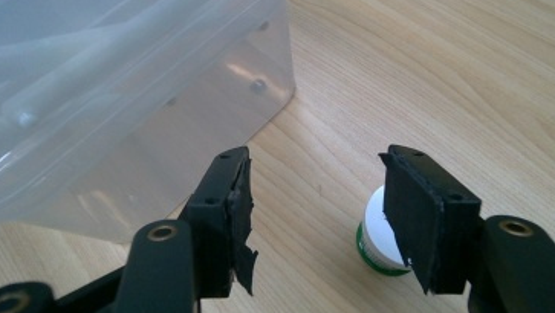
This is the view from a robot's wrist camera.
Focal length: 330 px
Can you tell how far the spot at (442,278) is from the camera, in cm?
Somewhere near 7.4 cm.
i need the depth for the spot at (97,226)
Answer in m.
Estimated at 0.182 m.
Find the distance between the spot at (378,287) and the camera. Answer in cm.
Maybe 18.7 cm.
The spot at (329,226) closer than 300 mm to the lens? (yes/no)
yes
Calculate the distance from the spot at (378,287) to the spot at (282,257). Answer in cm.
I get 5.8 cm.
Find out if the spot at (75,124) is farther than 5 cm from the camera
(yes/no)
yes
